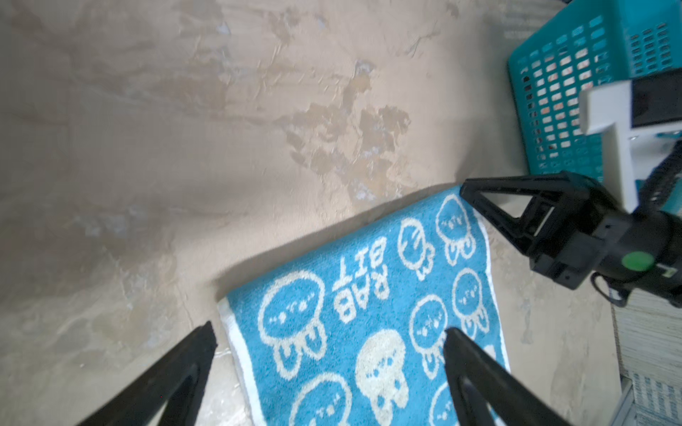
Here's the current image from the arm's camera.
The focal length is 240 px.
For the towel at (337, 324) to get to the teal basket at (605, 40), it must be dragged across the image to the right.
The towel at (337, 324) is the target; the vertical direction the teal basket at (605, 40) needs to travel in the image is down.
